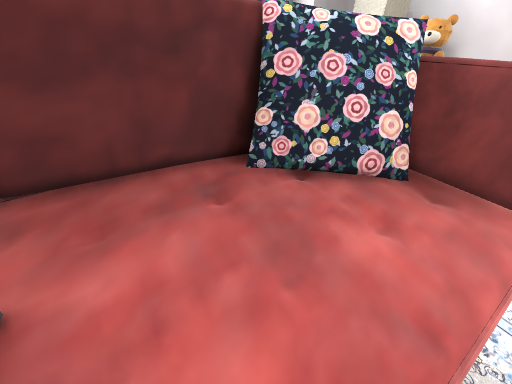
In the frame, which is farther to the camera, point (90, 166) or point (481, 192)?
point (481, 192)

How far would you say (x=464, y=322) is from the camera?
0.260 meters

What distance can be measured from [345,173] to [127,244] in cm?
46.5

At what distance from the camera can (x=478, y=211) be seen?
0.458m

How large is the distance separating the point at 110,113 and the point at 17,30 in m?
0.149

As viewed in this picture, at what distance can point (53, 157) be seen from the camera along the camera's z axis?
389 mm

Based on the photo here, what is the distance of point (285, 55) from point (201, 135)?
0.250 m

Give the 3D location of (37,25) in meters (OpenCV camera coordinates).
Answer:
(-0.325, -0.247, 0.341)

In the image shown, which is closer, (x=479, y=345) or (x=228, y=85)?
(x=479, y=345)

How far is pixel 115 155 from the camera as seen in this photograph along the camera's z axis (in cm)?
43.2

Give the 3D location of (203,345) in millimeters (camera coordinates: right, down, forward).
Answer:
(-49, 144, 215)

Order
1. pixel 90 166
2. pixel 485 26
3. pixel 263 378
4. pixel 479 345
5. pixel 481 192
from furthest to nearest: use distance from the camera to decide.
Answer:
1. pixel 485 26
2. pixel 481 192
3. pixel 90 166
4. pixel 479 345
5. pixel 263 378

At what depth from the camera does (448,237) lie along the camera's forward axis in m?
0.375

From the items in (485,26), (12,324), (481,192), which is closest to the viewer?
(12,324)

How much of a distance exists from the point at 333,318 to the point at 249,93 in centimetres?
48.4

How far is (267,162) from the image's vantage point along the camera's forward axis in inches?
20.63

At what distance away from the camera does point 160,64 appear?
430 millimetres

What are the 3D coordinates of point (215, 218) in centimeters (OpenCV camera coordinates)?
(-6.5, 4.3, 36.9)

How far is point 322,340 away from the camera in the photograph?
0.224m

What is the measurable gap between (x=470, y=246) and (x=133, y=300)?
0.486 metres

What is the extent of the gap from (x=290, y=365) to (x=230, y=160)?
1.436 ft

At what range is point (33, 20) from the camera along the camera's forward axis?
13.29 inches

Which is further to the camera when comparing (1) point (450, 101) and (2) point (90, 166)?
(1) point (450, 101)
